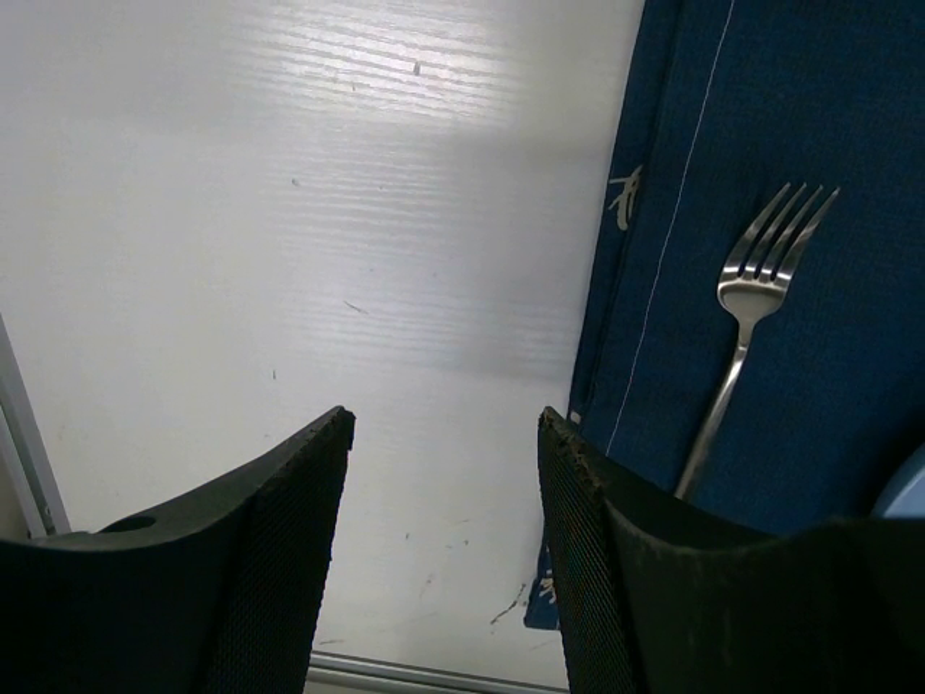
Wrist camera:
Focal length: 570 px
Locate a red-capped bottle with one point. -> I'd need a view that shows the red-capped bottle, and this one doesn't.
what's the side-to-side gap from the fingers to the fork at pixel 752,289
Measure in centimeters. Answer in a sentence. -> Lining my fingers up with the fork at pixel 752,289 takes a sideways move of 12 centimetres right.
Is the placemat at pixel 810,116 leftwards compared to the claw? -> No
